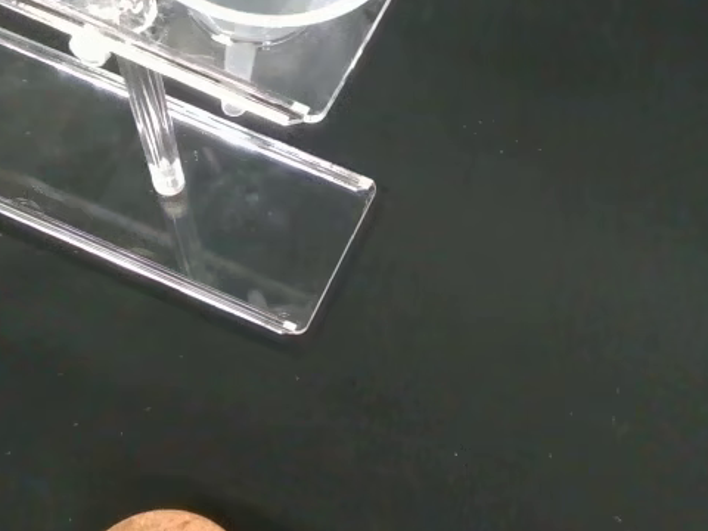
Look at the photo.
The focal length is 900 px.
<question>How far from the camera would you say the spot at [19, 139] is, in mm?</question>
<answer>481 mm</answer>
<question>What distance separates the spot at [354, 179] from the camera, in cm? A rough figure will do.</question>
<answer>48 cm</answer>
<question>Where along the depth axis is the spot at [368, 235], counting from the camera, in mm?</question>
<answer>469 mm</answer>
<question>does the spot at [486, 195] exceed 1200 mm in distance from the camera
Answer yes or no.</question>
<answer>No</answer>
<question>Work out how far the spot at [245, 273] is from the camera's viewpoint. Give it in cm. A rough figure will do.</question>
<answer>45 cm</answer>
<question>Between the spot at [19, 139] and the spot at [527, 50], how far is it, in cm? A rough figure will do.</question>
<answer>29 cm</answer>
